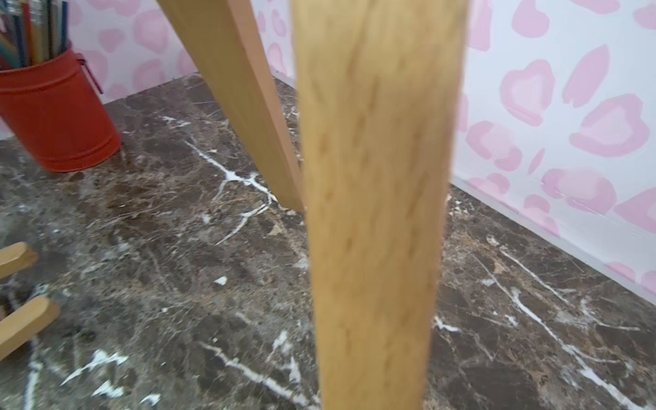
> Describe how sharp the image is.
Somewhat soft and blurry
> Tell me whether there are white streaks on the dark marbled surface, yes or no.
Yes
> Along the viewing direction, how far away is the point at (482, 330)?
27.9 cm.
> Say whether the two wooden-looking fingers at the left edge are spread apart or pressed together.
Slightly apart
